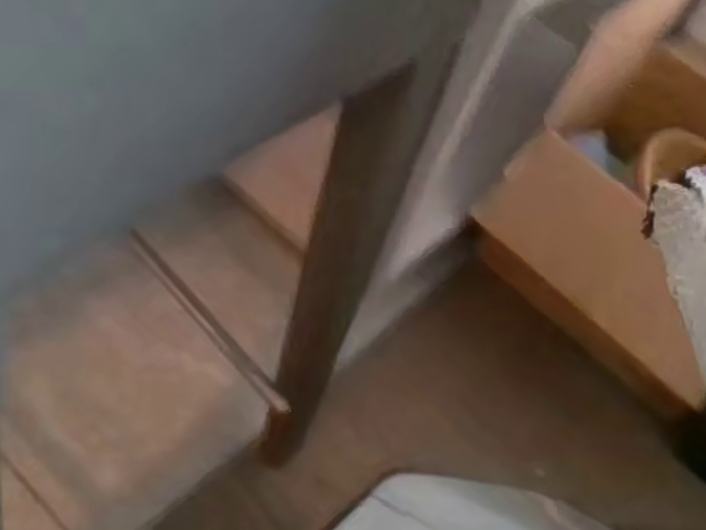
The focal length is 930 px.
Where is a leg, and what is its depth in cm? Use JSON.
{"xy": [385, 119], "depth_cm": 59.5}
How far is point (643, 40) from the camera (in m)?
0.96
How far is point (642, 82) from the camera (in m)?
1.01
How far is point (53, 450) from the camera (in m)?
0.91
